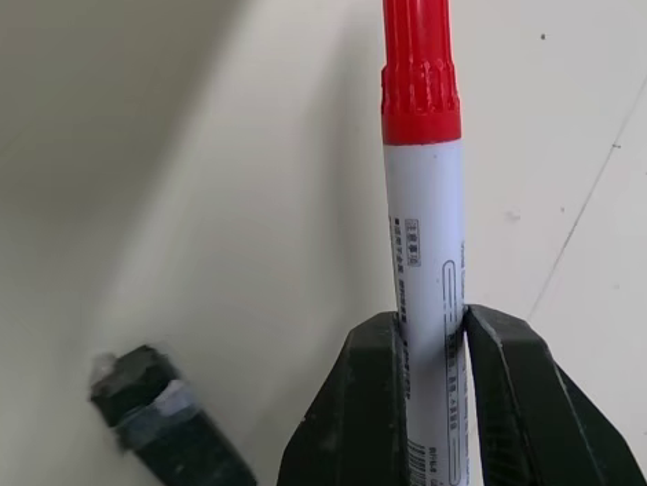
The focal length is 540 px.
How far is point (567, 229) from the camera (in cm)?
16.2
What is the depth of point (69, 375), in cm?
10.2
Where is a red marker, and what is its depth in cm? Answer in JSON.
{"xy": [424, 201], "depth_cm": 8.6}
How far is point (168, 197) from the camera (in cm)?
10.3
